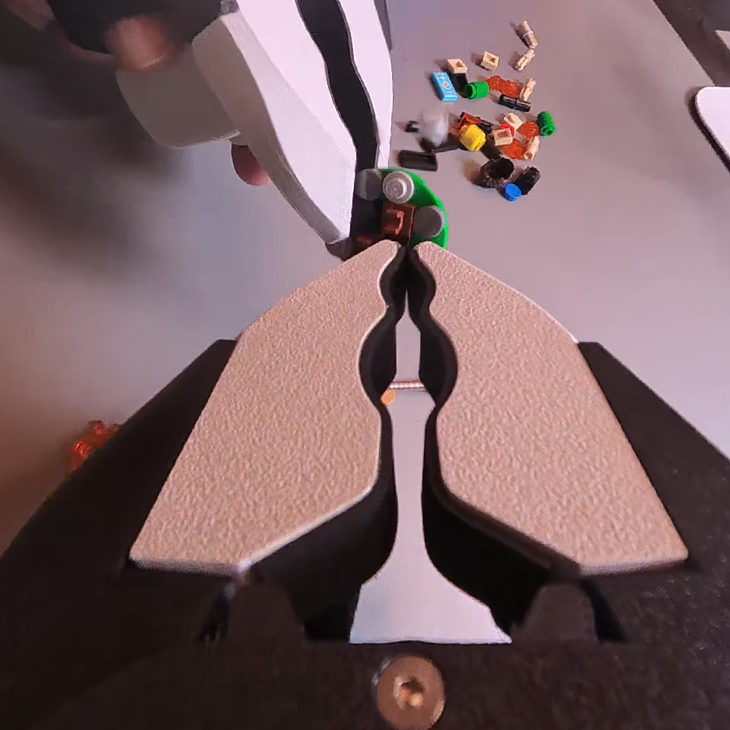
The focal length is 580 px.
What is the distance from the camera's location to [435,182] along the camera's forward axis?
23.6cm

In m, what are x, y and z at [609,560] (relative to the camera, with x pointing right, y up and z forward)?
(0.027, -0.021, 0.066)

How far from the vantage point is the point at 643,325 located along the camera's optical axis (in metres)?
0.240

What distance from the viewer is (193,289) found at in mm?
188

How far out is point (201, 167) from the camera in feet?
0.673

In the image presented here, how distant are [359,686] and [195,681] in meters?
0.014

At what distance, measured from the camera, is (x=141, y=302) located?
181 millimetres

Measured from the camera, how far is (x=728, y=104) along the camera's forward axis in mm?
331

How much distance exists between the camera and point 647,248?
0.260 meters

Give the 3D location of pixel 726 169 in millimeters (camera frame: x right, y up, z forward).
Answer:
(210, 116, 308)

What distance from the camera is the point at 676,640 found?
5.9 cm

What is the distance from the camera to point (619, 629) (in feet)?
0.199

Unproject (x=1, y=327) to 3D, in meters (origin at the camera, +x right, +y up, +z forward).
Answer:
(-0.099, 0.013, 0.168)
